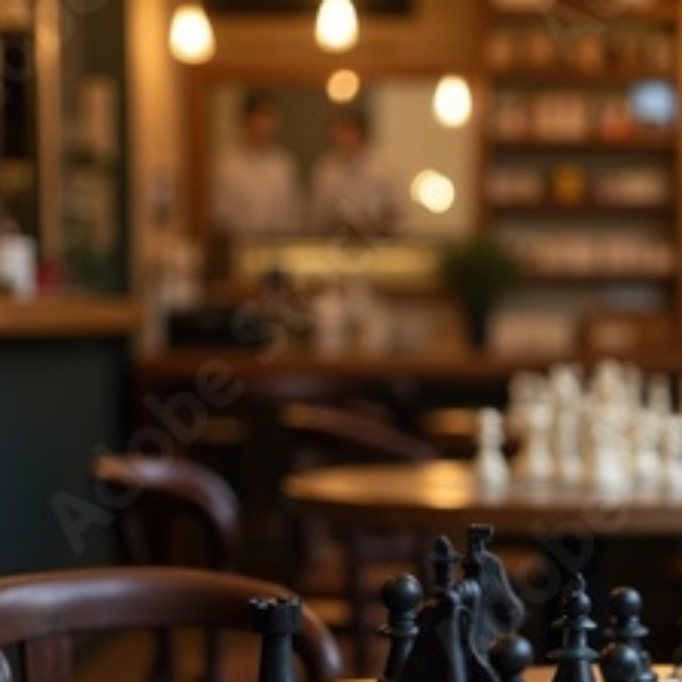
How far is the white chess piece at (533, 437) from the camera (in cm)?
553.5
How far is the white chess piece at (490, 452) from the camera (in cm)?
550.4
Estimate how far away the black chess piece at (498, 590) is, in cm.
239.8
